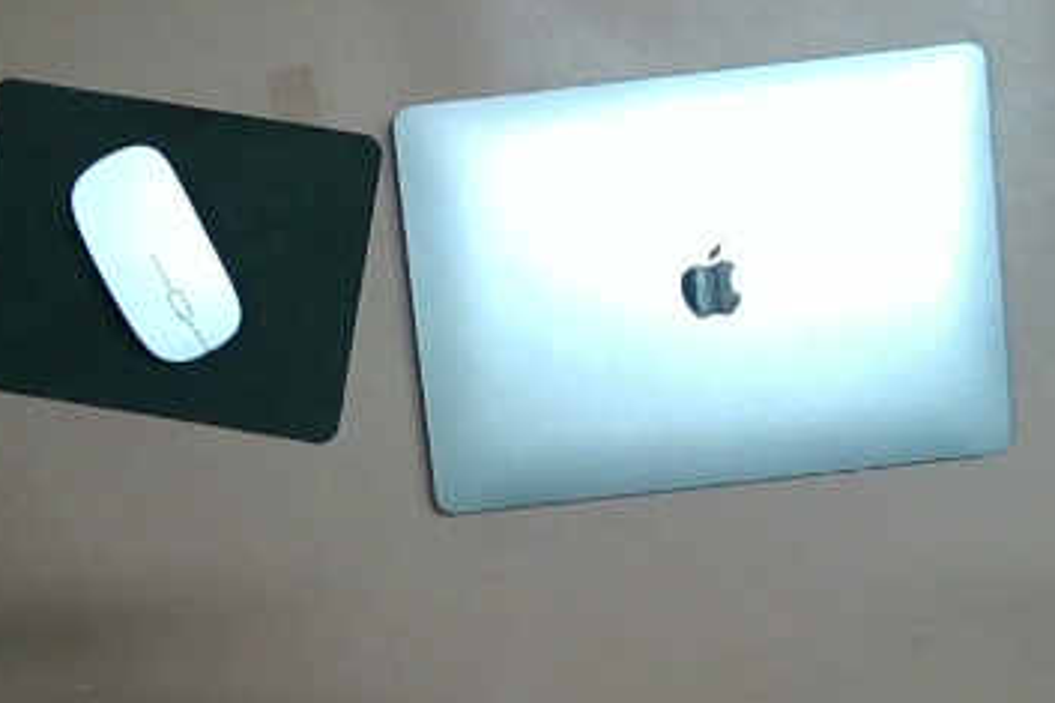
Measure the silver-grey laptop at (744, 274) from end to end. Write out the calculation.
Real size ≈ 30.1 cm
Edge pixels: (413, 312), (995, 246)
Apparent size = √((995 - 413)² + (312 - 246)²) = 586 px
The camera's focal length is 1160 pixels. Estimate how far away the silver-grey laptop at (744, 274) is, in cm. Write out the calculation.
Distance = focal length × real size / apparent size = 1160 × 30.1 / 586 = 59.6 cm
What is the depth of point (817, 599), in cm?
61.5
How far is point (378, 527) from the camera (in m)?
0.617
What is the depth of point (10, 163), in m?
0.603
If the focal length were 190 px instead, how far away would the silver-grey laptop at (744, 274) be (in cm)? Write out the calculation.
Distance = focal length × real size / apparent size = 190 × 30.1 / 586 = 9.8 cm
